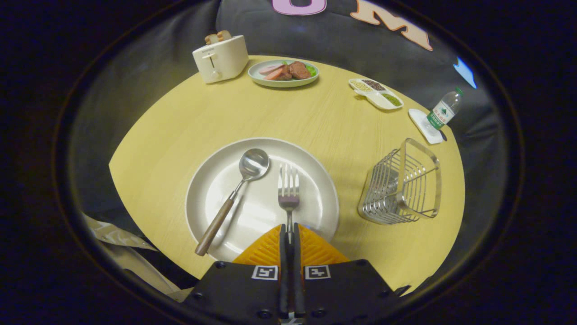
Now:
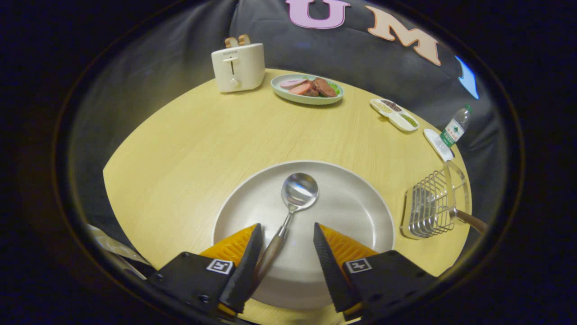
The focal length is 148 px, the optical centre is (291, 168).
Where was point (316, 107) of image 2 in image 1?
[288, 89]
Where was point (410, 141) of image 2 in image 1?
[388, 120]
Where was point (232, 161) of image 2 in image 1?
[208, 143]
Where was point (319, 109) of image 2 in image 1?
[291, 91]
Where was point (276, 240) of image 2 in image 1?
[227, 203]
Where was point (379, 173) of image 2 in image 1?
[340, 150]
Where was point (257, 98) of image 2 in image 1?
[237, 85]
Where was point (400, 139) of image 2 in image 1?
[376, 117]
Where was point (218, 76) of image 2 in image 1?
[201, 70]
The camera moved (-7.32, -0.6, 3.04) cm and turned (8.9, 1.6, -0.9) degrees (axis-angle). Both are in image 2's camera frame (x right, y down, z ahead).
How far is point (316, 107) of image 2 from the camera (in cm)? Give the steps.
In image 1: (288, 89)
Lens distortion: too large to triangulate
Depth by eye ≈ 32.7 cm
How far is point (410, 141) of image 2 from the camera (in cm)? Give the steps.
In image 1: (388, 120)
Lens distortion: too large to triangulate
Depth by eye ≈ 28.5 cm
